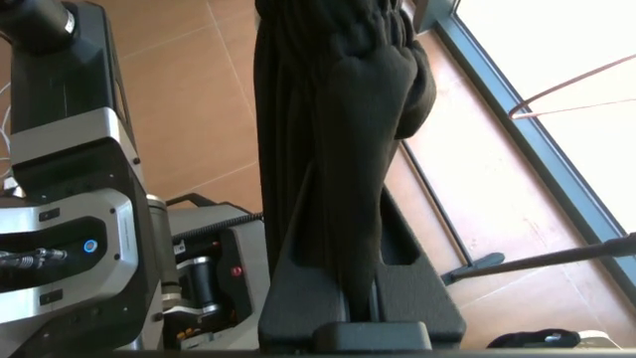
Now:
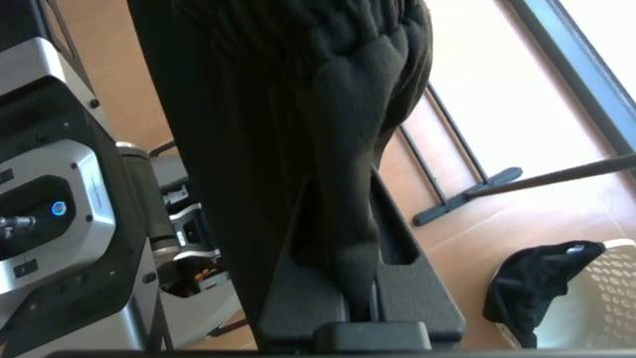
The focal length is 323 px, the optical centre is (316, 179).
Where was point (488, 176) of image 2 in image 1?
[472, 259]
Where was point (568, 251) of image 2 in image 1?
[547, 338]
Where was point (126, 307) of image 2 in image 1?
[135, 341]
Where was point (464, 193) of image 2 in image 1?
[450, 273]
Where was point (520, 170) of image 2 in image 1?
[502, 256]
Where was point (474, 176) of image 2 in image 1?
[459, 258]
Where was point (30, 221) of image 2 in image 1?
[63, 254]
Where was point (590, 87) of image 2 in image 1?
[563, 185]
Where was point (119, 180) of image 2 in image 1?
[145, 227]
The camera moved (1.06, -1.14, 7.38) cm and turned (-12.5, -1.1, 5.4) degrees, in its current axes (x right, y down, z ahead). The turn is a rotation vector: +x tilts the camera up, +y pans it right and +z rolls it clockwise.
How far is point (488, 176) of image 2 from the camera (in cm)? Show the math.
Same point in image 1: (472, 259)
Lens distortion: small
Without the rotation = (472, 259) rotated by (12.5, 1.1, -5.4) degrees = (479, 173)
Disparity in x = 479 - 488 = -9 px, too small to triangulate
Depth by eye ≈ 106.1 cm
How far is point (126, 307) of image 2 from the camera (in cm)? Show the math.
Same point in image 1: (135, 341)
Lens distortion: small
Without the rotation = (135, 341) rotated by (12.5, 1.1, -5.4) degrees = (169, 273)
Disparity in x = 169 - 126 = 43 px
Pixels from centre = 169 - 316 = -147 px
Depth = (focal length · move right - pixels from centre · move ahead) / disparity = (323 · 1.06 - (-147) · 7.38) / 43 = (342.38 - (-1084.86)) / 43 = 1427.24 / 43 = 33.2 cm
